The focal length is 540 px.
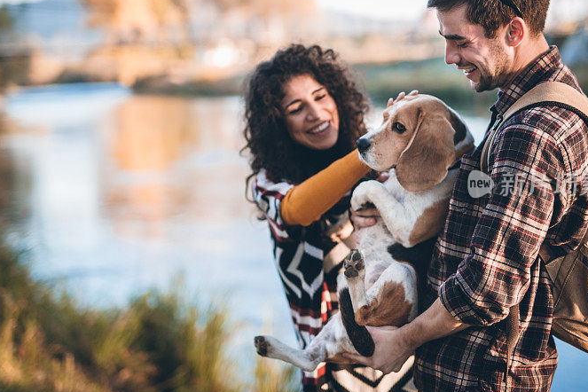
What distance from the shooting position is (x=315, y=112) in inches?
105

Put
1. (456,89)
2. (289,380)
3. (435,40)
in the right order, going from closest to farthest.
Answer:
(289,380) → (456,89) → (435,40)

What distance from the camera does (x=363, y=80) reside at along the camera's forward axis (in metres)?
3.28

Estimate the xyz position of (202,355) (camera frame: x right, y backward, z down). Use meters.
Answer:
(-0.84, -5.06, 1.47)

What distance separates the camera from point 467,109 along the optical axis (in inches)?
487

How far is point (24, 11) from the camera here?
33.1 meters

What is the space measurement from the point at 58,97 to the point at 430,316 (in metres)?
55.6

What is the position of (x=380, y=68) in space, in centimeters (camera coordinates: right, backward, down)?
(376, -2336, -556)

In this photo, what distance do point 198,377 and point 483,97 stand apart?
27.4 ft

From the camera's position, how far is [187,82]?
3694cm

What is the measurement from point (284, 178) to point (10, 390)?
285cm

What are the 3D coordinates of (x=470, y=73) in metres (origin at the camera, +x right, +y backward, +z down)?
(0.53, -1.60, -0.37)

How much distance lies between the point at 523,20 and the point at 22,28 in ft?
115

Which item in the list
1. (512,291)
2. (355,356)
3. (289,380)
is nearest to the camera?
(512,291)

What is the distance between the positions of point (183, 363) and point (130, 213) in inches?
475

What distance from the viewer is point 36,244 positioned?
21.6 ft

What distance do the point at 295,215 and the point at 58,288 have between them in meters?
4.59

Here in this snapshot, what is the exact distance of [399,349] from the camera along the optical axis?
67.9 inches

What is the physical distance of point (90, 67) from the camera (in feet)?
127

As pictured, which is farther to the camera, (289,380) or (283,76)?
(289,380)

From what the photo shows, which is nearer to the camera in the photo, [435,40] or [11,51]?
[435,40]

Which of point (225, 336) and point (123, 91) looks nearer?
point (225, 336)

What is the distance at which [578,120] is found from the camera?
4.56ft
